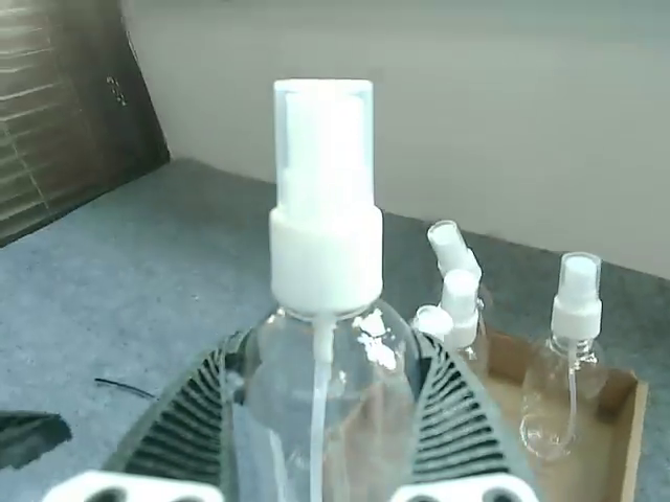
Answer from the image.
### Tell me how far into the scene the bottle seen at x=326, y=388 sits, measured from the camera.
roughly 10.0 cm

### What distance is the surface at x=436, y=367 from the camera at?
roughly 10.4 cm

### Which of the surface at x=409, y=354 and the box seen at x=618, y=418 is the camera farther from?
the box seen at x=618, y=418

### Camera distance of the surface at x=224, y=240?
roughly 53.9 cm

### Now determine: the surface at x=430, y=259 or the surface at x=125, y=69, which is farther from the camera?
the surface at x=125, y=69

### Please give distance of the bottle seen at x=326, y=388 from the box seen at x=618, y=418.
roughly 28.3 cm

